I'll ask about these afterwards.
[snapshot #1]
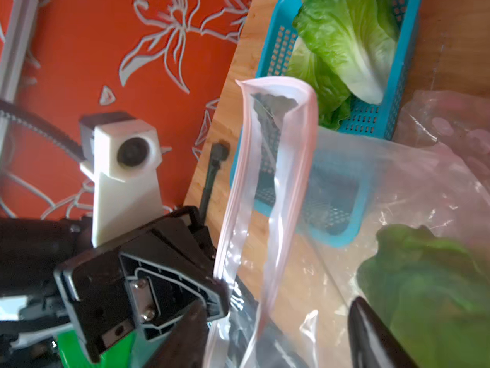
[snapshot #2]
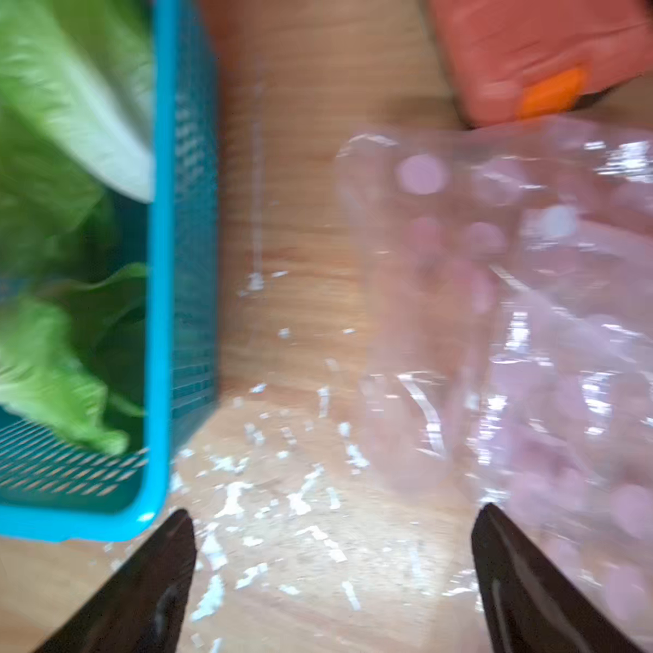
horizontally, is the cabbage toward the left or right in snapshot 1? right
